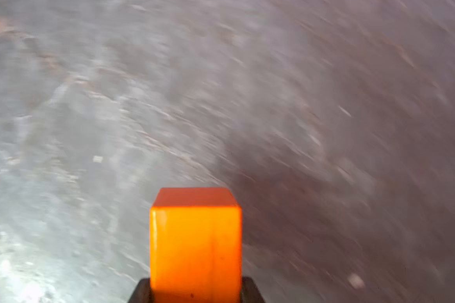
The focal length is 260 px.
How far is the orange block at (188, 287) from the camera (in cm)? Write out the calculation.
Real size: about 2.8 cm
Edge pixels: (151, 287), (240, 287)
Size in the image = 240 - 151 = 89 px
Depth = focal length * real size / size in the image = 260 * 2.8 / 89 = 8.2 cm
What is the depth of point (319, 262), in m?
0.159
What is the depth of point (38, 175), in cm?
15.8
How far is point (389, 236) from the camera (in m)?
0.162
